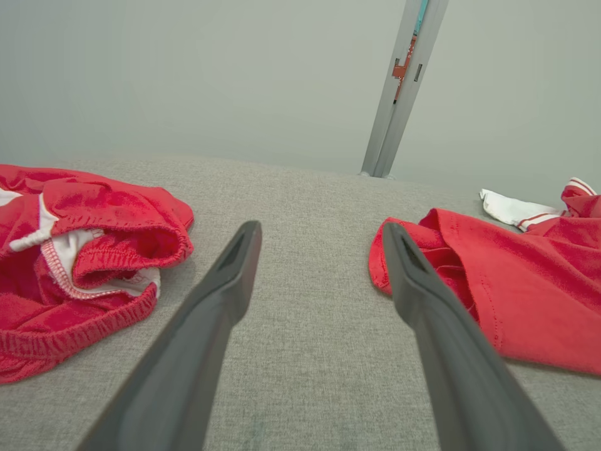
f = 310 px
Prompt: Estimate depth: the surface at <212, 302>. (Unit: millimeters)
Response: 76

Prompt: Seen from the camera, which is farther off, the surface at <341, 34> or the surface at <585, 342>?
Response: surface at <341, 34>

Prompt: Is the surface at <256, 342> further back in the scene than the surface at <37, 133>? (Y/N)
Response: N.

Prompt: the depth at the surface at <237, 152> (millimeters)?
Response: 713

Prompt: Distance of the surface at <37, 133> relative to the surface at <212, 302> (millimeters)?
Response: 856

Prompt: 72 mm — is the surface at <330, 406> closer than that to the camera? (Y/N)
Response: N.

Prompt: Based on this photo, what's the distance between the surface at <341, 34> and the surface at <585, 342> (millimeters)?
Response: 599

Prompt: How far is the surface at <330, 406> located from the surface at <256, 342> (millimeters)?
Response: 57

